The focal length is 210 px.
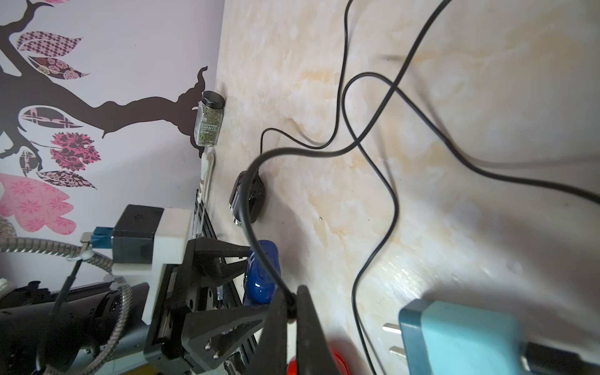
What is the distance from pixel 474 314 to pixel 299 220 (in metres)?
0.153

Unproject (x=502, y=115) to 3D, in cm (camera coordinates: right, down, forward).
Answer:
(10.1, -2.9, 10.1)

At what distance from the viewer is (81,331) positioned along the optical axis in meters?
0.174

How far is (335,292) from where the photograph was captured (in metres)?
0.186

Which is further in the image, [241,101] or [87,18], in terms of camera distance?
[87,18]

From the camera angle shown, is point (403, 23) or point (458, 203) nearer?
point (458, 203)

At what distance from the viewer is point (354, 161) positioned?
171mm

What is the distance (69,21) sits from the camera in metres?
0.390

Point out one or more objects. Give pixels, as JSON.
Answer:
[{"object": "shaver", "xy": [261, 276]}, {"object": "thin black cable", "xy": [245, 208]}]

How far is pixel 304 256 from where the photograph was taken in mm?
222

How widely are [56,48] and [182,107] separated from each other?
0.743 ft

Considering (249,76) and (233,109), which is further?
(233,109)

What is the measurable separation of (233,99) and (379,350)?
39.6 centimetres

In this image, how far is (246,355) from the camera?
341 millimetres

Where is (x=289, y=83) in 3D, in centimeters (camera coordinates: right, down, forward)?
(-0.3, -10.6, 24.7)

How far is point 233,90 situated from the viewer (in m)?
0.398

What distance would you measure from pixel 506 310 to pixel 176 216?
20.6 cm

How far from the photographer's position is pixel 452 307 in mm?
107
